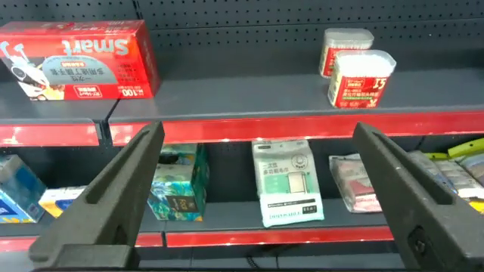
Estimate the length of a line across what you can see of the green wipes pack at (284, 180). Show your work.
Real span ≈ 17.6 cm
Endpoints: (257, 185), (316, 176)
Apparent span = √((316 - 257)² + (185 - 176)²) = 60 px
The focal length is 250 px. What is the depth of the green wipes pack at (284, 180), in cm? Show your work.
Distance from the camera = focal length × real span / apparent span = 250 × 17.6 / 60 = 73.3 cm
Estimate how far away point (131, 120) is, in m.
0.416
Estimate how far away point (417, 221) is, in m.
0.080
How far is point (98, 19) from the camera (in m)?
0.591
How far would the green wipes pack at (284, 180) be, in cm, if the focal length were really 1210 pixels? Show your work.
Distance from the camera = focal length × real span / apparent span = 1210 × 17.6 / 60 = 354.9 cm
